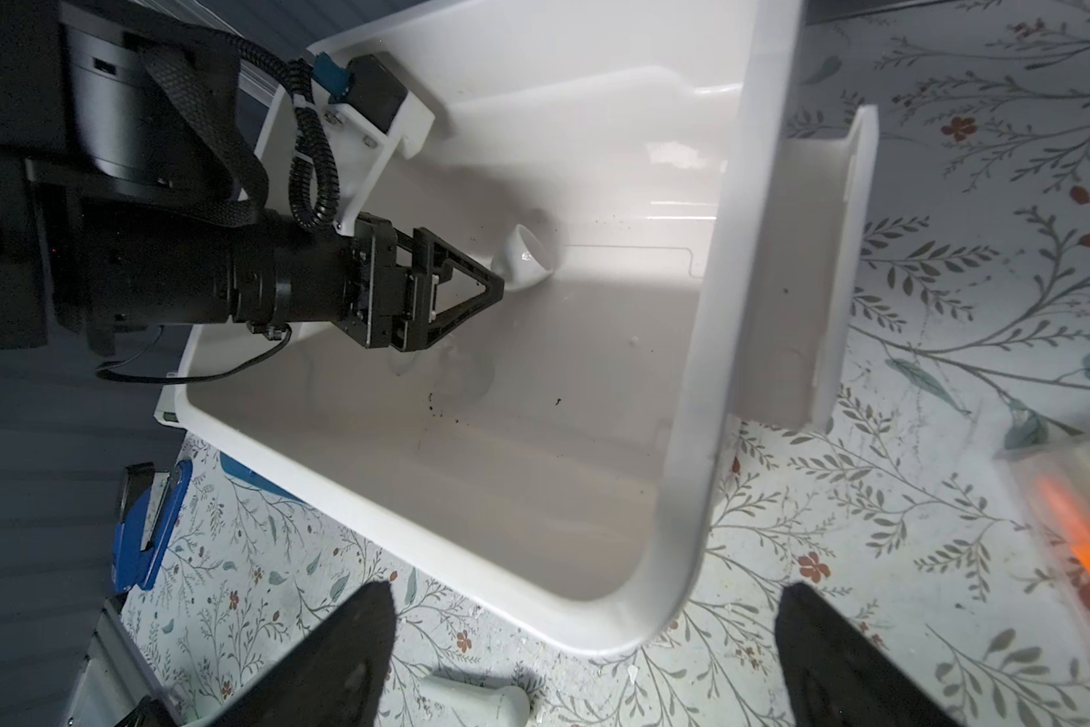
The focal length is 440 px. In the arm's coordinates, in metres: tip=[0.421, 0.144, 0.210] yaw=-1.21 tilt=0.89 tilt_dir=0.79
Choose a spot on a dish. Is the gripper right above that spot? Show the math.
Dish: at (531, 263)
Going straight down, the gripper lands at: (629, 587)
Error right in the picture ≈ -0.130 m
Error up in the picture ≈ 0.192 m
Picture right, in the arm's axes = (cos(yaw), sin(yaw)) = (cos(-1.21), sin(-1.21)) = (0.353, -0.936)
Picture up, in the arm's axes = (-sin(yaw), cos(yaw)) = (0.936, 0.353)
Move = error right * picture right + error up * picture up = -0.130 * (0.353, -0.936) + 0.192 * (0.936, 0.353) = (0.134, 0.189) m
Target = tip + move = (0.421, 0.144) + (0.134, 0.189) = (0.555, 0.333) m
Length of the move = sqrt(0.134^2 + 0.189^2) = 0.232 m
Lined up (within 0.02 m)? 0.232 >= 0.02, so no
